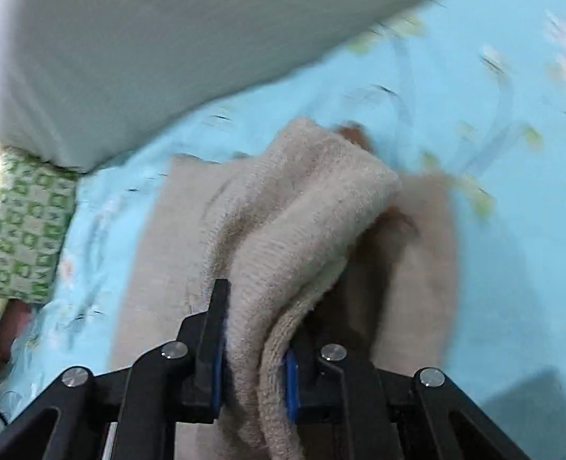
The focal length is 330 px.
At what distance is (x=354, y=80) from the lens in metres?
0.231

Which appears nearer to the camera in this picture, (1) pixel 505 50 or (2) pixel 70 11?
(1) pixel 505 50

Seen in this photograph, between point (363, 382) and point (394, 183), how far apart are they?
7.9 centimetres

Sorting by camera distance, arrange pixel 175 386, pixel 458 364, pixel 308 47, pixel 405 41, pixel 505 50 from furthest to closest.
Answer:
1. pixel 308 47
2. pixel 405 41
3. pixel 505 50
4. pixel 458 364
5. pixel 175 386

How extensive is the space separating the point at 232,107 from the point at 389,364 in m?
0.275

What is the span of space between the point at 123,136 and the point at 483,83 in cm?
46.7

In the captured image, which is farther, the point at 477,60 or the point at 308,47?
the point at 308,47

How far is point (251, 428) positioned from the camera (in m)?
0.089

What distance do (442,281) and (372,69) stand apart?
0.165 meters

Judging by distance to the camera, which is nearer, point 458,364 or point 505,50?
point 458,364

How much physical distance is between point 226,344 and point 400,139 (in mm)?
163

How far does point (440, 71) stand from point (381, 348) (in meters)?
0.170

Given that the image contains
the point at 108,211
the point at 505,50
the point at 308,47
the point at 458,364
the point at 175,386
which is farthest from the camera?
the point at 108,211

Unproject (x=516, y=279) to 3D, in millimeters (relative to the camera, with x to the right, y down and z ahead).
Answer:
(106, 24, 119)

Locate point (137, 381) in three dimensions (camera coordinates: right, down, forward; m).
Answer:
(-0.033, 0.037, 0.067)

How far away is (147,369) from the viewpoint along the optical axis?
0.071 m

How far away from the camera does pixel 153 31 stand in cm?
26.3

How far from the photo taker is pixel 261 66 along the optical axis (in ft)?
0.943

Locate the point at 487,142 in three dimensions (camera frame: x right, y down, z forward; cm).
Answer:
(11.1, -4.4, 14.7)

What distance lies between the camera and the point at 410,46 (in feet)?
0.652

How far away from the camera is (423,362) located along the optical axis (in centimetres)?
12.9

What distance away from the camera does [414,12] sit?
202 mm

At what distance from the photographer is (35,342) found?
564 millimetres
